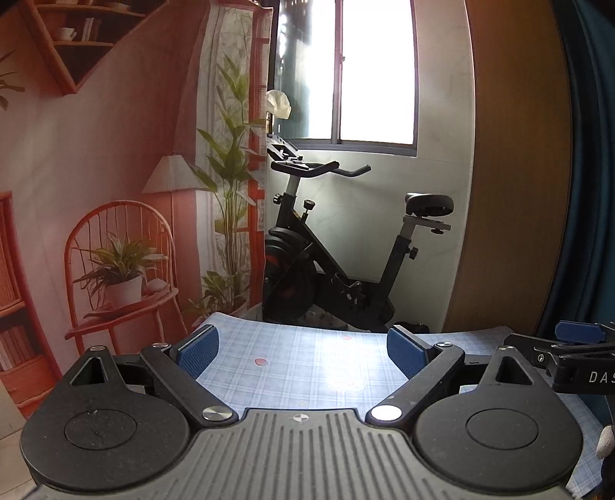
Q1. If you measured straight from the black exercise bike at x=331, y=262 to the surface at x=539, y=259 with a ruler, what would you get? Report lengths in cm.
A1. 87.9cm

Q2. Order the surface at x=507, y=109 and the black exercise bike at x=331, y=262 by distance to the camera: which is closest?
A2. the surface at x=507, y=109

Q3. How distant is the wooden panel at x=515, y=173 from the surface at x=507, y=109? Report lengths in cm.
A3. 18.1cm

